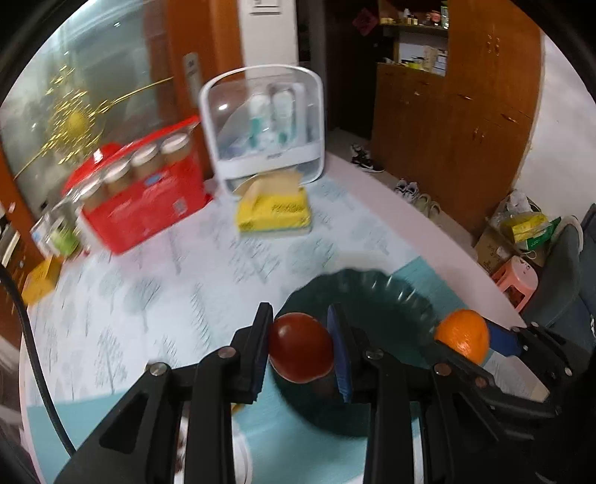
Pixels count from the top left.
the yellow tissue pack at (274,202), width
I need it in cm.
13.2
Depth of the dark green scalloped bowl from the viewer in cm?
30.0
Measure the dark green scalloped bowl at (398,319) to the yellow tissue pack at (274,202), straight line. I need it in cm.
28.8
